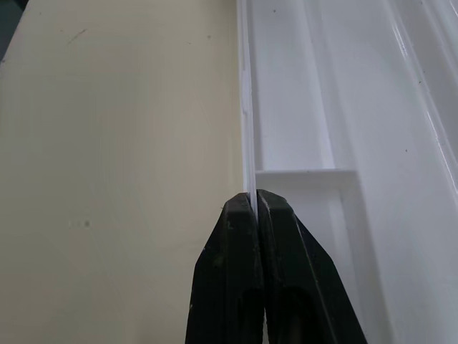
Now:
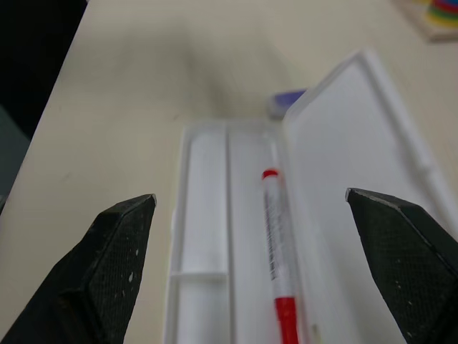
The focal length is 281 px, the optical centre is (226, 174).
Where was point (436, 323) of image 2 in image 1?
on the gripper
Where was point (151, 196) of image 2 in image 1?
on the gripper
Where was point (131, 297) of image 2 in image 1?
on the gripper
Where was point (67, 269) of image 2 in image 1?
on the gripper
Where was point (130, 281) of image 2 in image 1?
on the gripper
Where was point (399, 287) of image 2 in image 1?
on the gripper
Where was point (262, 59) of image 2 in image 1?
out of view
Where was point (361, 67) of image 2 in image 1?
out of view
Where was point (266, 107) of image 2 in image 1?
out of view
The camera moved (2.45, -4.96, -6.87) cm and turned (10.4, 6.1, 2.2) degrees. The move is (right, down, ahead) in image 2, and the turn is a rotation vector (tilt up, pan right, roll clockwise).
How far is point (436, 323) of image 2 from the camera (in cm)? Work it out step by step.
In image 1: it moves with the camera, so can't triangulate
Depth by eye: about 6.1 cm
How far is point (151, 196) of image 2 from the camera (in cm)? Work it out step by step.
In image 1: it moves with the camera, so can't triangulate
Depth by eye: about 10.0 cm
